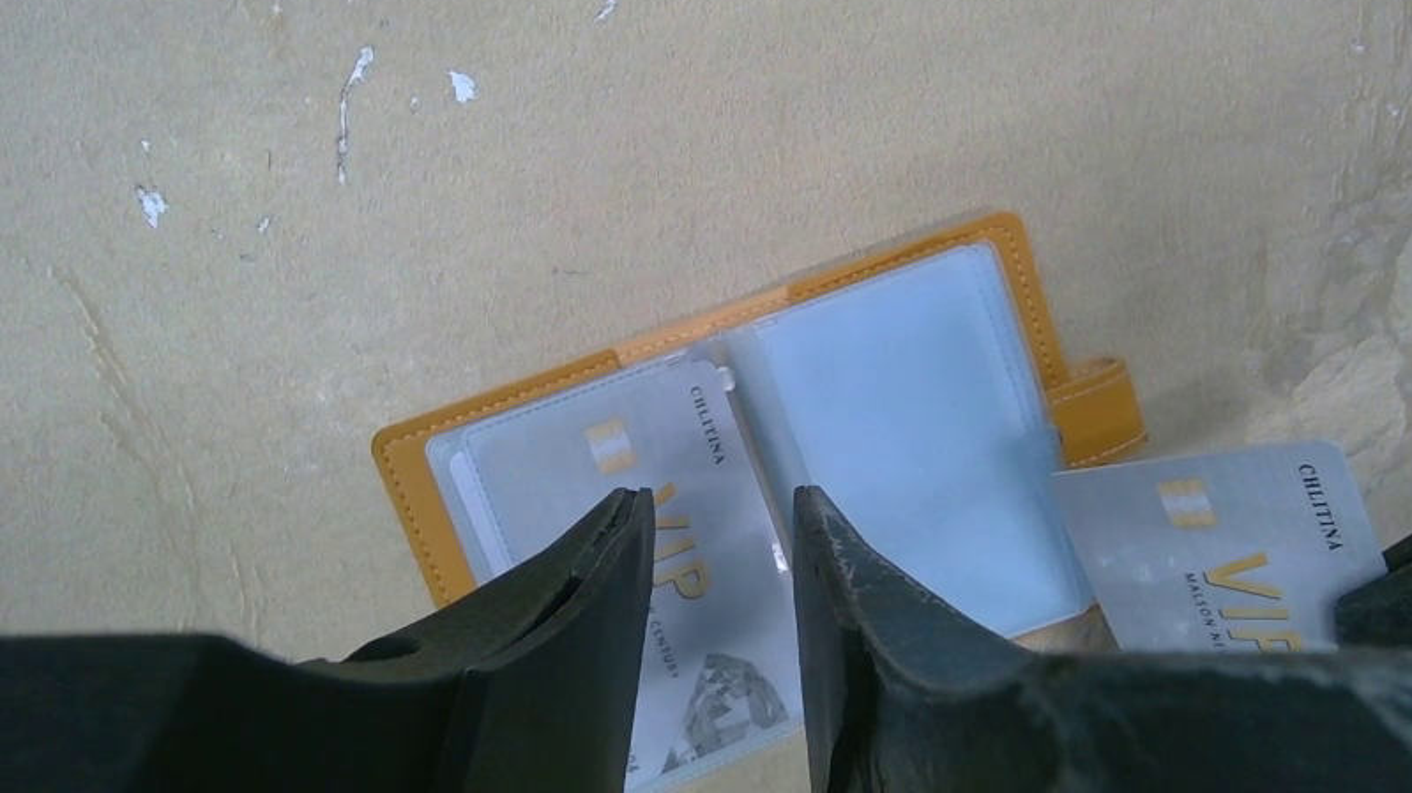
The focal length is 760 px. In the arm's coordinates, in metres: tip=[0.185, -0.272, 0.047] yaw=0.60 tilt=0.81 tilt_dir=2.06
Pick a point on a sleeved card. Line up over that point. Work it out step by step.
Sleeved card: pixel (707, 461)
Where the gripper would land: (713, 486)
Error right in the picture ≈ -0.001 m
Error up in the picture ≈ 0.006 m
Picture right, in the arm's axes = (cos(yaw), sin(yaw)) = (cos(0.60), sin(0.60)) = (0.825, 0.565)
Picture up, in the arm's axes = (-sin(yaw), cos(yaw)) = (-0.565, 0.825)
Move = error right × picture right + error up × picture up = -0.001 × (0.825, 0.565) + 0.006 × (-0.565, 0.825) = (-0.004, 0.004) m
New position = tip + move = (0.185, -0.272) + (-0.004, 0.004) = (0.181, -0.268) m
Length of the move = √((-0.004)² + 0.004²) = 0.006 m
Lined up already (within 0.02 m)? 0.006 < 0.02, so yes
